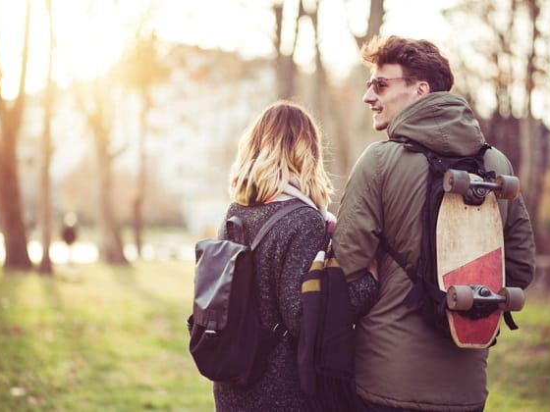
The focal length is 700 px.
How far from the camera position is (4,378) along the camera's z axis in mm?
6934

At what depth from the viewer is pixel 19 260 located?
16844 mm

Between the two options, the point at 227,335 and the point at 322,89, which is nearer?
the point at 227,335

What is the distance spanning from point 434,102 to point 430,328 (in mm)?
878

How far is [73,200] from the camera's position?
49.4 m

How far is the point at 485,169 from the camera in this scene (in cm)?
279

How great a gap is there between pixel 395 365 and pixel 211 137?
36.5 meters

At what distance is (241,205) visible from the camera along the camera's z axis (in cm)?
310

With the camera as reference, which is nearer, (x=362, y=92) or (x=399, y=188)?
(x=399, y=188)

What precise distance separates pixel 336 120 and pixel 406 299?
18.3 meters

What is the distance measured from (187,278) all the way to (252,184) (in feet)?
57.5

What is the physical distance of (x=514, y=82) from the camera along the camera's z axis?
66.8 feet

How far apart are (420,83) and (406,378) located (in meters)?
1.20

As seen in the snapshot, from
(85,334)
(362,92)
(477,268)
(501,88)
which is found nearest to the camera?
(477,268)

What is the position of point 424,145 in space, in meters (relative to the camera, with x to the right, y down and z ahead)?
(0.59, -0.24, 2.73)

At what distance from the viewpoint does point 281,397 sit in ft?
9.56

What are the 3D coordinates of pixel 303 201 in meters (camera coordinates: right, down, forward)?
(0.12, -0.02, 3.00)

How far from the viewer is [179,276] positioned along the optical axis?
2064 centimetres

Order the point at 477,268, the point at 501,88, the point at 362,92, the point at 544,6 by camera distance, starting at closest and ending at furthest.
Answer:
the point at 477,268 < the point at 362,92 < the point at 544,6 < the point at 501,88

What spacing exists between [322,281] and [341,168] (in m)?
16.5

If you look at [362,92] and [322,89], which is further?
[322,89]

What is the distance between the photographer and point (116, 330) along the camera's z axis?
10188 mm

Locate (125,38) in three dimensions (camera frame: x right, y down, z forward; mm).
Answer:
(-4481, -5010, 20922)
